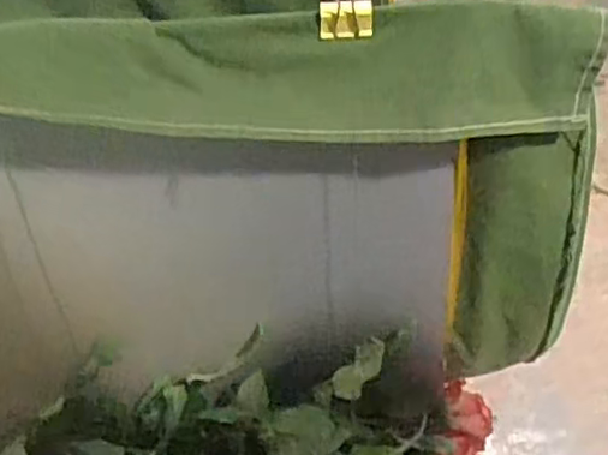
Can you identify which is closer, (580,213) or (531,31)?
(531,31)

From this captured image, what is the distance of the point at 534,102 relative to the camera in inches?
19.49

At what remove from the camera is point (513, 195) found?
0.572 meters

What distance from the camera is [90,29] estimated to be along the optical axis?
18.12 inches

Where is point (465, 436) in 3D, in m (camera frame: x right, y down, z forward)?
(0.130, 0.169, 0.657)

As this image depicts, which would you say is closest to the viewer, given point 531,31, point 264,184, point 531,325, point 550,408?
point 531,31

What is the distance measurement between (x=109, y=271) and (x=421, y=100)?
27.7 centimetres

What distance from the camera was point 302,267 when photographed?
62.0 cm

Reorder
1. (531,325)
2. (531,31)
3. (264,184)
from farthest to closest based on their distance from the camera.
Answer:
(531,325) > (264,184) > (531,31)

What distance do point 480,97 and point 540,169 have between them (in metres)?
0.097

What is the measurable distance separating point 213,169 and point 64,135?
0.356 ft

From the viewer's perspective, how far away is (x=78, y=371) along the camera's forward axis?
655 millimetres

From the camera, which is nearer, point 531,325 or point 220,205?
point 220,205

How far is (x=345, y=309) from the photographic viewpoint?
647 millimetres

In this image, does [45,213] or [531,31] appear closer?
[531,31]

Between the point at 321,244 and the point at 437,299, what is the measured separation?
0.365 feet

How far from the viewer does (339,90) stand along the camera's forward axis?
1.610ft

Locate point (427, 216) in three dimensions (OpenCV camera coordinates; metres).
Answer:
(0.092, -0.009, 0.596)

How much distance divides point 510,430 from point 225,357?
1040mm

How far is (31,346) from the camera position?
2.104 ft

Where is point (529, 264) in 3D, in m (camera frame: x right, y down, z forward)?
(0.170, 0.028, 0.607)

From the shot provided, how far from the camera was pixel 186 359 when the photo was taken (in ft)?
2.173

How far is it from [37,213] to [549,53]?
1.198ft
